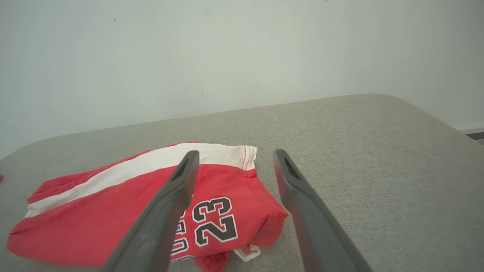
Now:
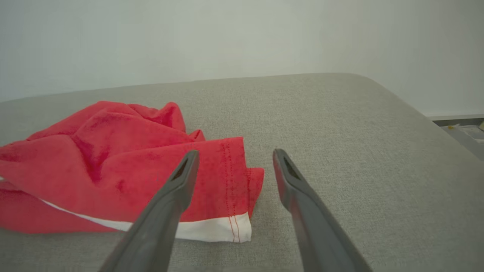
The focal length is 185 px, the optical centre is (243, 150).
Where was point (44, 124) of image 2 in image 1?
[80, 165]
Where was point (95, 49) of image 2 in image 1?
[125, 88]
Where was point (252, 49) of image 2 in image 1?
[271, 77]
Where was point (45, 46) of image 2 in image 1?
[81, 88]
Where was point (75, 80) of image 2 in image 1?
[107, 117]
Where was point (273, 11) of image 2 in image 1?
[290, 40]
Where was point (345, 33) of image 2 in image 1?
[366, 54]
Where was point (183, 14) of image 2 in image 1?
[204, 51]
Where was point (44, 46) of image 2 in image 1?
[80, 88]
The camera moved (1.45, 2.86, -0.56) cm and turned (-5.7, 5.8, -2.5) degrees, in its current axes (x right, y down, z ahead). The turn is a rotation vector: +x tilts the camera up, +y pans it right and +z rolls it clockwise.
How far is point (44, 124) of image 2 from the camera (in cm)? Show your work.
In image 1: (80, 165)
Lens distortion: too large to triangulate
Estimated depth ≈ 30.3 cm
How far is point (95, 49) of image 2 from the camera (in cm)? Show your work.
In image 1: (125, 88)
Lens distortion: too large to triangulate
Estimated depth ≈ 54.3 cm
